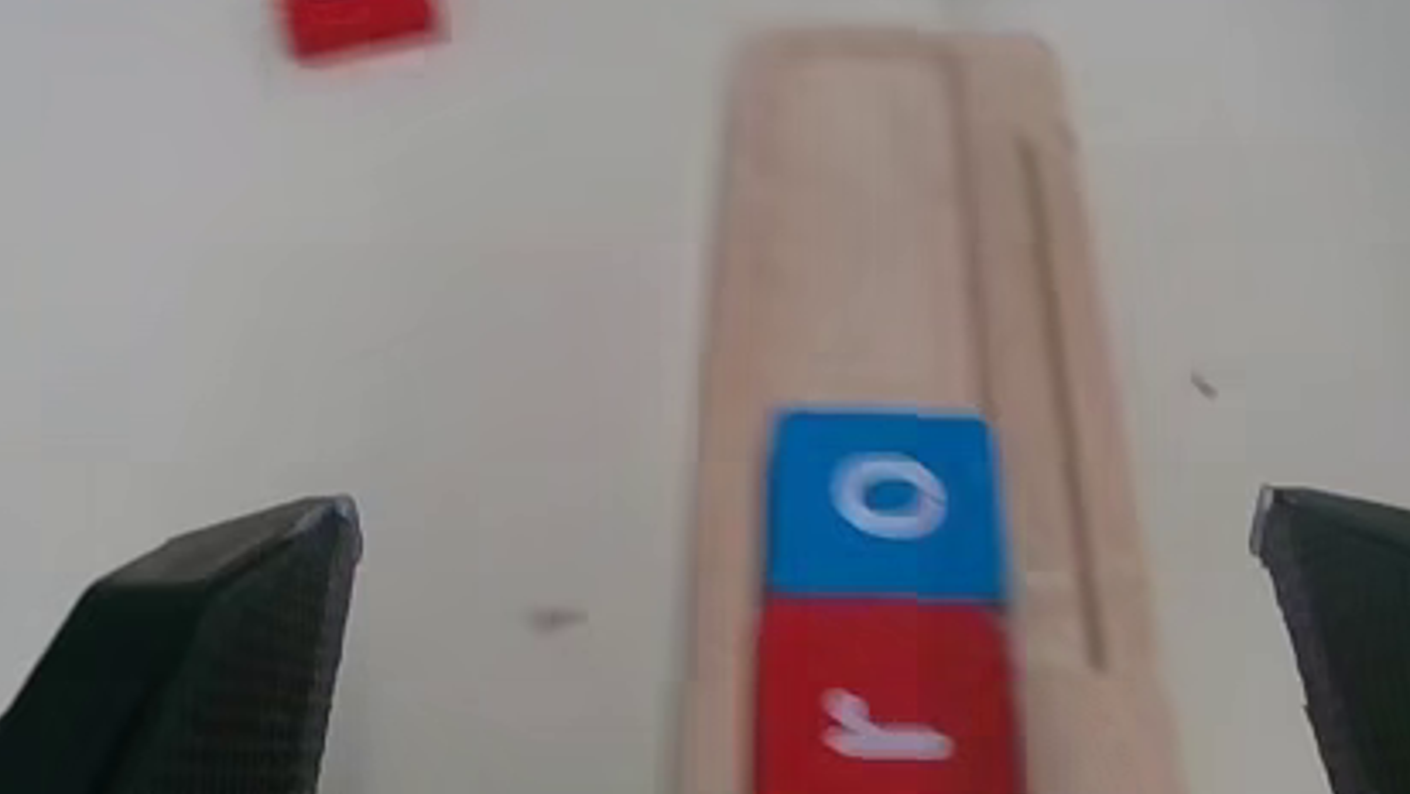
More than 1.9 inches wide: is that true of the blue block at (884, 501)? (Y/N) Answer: N.
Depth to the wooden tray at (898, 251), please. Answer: 22.2 centimetres.
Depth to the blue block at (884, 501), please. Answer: 17.6 centimetres.
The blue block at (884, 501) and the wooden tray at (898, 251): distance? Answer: 6.0 centimetres.
